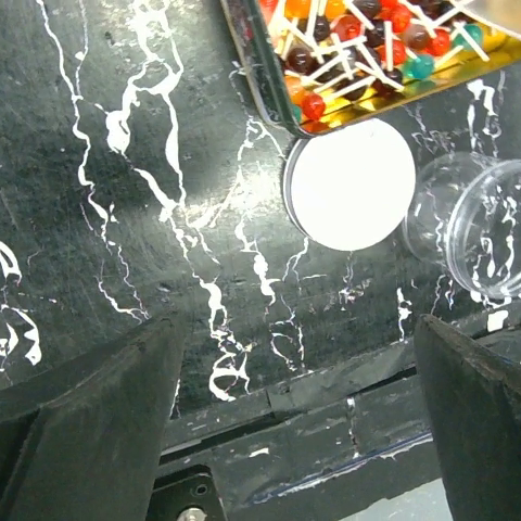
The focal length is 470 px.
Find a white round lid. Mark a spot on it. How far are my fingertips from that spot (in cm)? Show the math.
Where the fingertips would meet: pixel (296, 321), depth ~ 14.9 cm
White round lid: pixel (348, 174), depth ~ 28.0 cm
Forward = object depth - fingertip depth = 28.0 - 14.9 = 13.1 cm
Right of the fingertips ~ 2.9 cm
Down from the fingertips ~ -7.2 cm
Distance = sqrt(forward**2 + right**2 + down**2) = sqrt(13.1**2 + 2.9**2 + (-7.2)**2) = 15.2 cm
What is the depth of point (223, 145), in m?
0.261
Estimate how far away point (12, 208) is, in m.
0.236
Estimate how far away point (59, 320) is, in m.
0.263
